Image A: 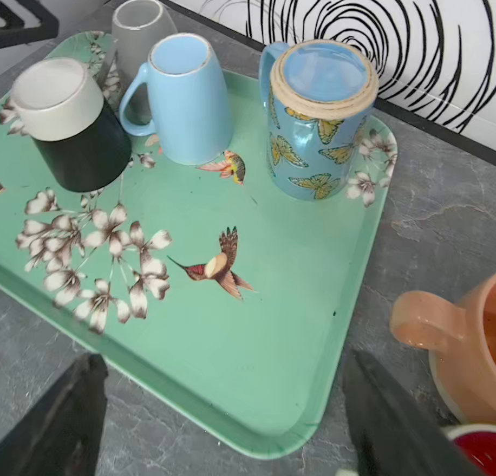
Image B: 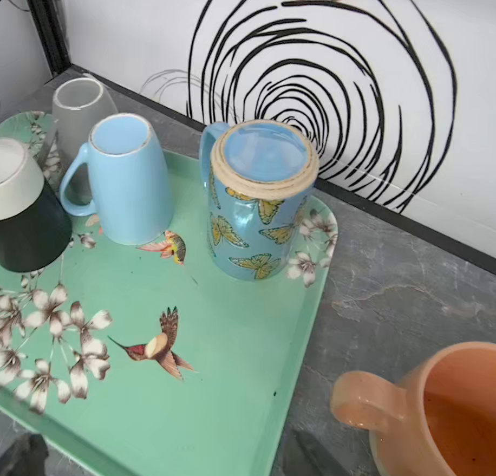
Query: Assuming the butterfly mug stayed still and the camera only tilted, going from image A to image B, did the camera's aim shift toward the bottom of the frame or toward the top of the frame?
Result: Toward the top of the frame
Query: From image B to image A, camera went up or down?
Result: Down
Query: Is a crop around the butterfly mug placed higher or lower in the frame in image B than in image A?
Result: Lower
